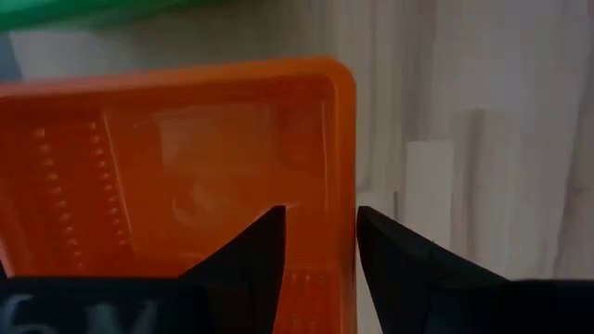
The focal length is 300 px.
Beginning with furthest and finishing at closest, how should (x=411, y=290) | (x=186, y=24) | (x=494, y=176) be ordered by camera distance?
(x=186, y=24) > (x=494, y=176) > (x=411, y=290)

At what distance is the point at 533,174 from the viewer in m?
0.267

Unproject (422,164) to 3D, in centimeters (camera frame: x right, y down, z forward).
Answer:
(11.8, -0.5, 28.7)

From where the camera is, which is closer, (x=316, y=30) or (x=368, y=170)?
(x=316, y=30)

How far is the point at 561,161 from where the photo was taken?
0.259 meters

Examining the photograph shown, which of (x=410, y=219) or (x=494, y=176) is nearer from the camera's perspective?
(x=494, y=176)

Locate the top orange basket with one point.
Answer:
(176, 176)

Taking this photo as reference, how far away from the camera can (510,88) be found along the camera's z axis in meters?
0.252

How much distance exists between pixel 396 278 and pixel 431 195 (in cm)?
24.1

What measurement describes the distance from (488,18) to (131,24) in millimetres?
342

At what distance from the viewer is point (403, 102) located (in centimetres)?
27.5

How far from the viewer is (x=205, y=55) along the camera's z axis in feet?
1.004

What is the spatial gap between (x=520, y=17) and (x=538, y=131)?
0.096 m

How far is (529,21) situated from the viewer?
0.777ft

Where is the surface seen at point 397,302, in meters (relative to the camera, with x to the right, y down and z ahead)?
(0.025, 0.034, 0.076)

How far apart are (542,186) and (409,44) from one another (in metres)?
0.175

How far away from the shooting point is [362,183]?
30.5 cm

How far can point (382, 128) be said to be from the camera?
286 mm
